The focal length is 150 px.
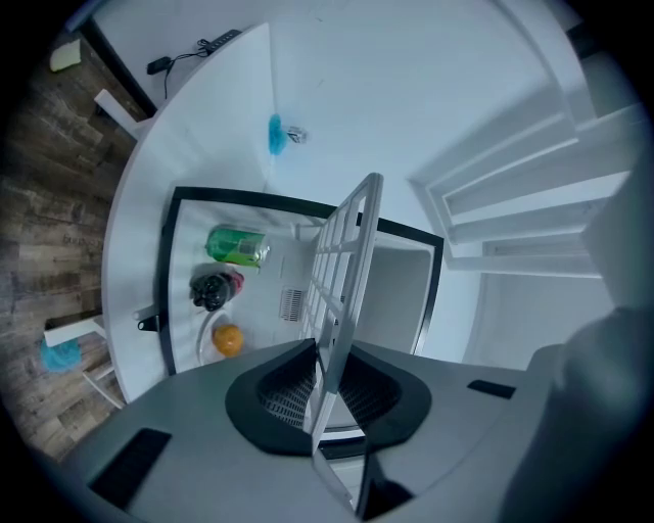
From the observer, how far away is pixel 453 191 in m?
0.833

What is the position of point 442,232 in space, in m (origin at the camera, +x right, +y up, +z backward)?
(0.801, 0.214, -0.904)

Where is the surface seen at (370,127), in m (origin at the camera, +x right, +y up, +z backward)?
(0.193, 0.599, -0.533)

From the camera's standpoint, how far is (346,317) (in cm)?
8.0

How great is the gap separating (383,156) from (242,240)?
816mm

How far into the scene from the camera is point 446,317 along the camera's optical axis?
0.879m

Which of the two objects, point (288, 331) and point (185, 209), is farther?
point (288, 331)

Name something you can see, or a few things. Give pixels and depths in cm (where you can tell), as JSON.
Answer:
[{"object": "shelf", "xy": [342, 275]}, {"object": "dark bottle", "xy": [212, 288], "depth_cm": 20.9}, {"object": "orange", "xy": [227, 338], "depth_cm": 26.7}, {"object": "green can", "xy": [236, 247], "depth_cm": 23.6}]

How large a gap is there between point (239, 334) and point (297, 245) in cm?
25.0

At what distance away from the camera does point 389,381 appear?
0.186 ft

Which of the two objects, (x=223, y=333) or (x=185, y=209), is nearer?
(x=185, y=209)

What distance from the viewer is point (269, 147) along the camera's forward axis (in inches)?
21.54

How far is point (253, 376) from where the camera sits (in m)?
0.057

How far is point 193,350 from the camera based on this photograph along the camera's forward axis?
0.691 ft

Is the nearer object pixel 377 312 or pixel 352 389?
pixel 352 389

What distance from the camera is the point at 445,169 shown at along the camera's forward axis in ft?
2.218

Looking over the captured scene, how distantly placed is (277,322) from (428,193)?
1.147 meters

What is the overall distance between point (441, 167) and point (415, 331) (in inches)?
37.06
